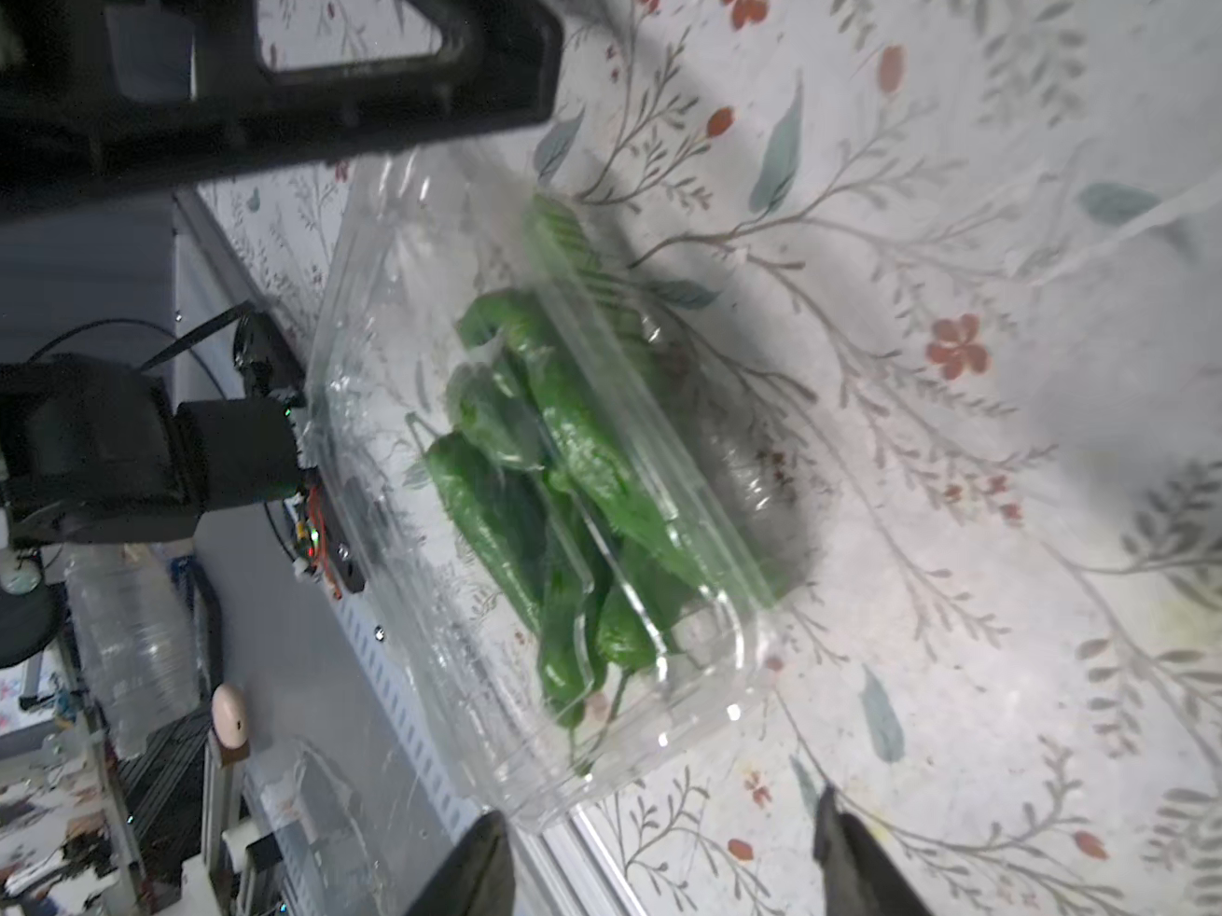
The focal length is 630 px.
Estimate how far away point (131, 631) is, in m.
0.647
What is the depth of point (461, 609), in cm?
32.3
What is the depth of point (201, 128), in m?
0.083
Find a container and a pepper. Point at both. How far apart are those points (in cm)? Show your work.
Container: pixel (561, 497), depth ≈ 20.1 cm
Pepper: pixel (492, 506), depth ≈ 21.6 cm
Difference across the image ≈ 2.7 cm
Depth difference = 21.6 - 20.1 = 1.5 cm
Total distance = sqrt(difference across the image^2 + depth difference^2) = sqrt(2.7^2 + 1.5^2) = 3.1 cm
